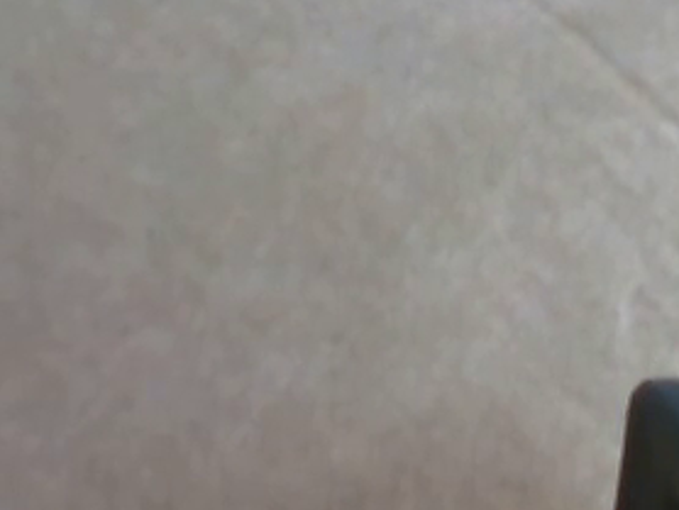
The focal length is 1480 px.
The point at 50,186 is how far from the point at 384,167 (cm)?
3.3 cm.
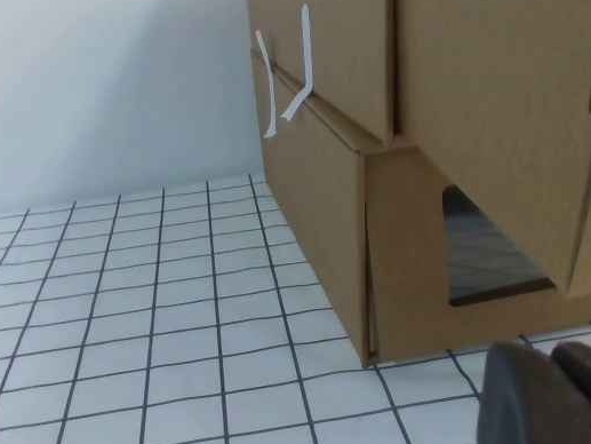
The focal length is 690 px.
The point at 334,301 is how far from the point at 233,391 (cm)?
10.6 cm.
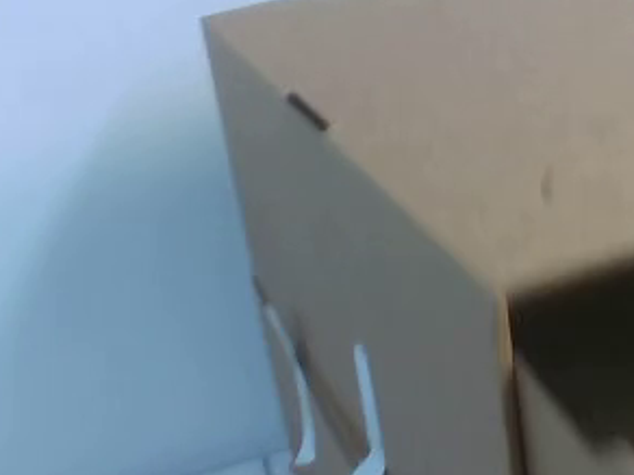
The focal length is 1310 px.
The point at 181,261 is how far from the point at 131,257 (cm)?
2.7 cm.
